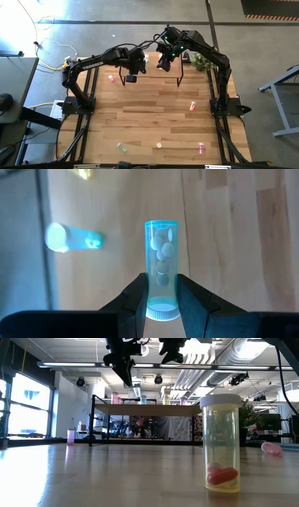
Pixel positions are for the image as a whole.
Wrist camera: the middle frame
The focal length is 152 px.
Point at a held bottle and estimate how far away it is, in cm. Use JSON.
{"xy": [161, 281], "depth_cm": 9.4}
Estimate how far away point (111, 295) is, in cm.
19.6
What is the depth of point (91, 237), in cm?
18.2
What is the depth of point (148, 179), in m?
0.174
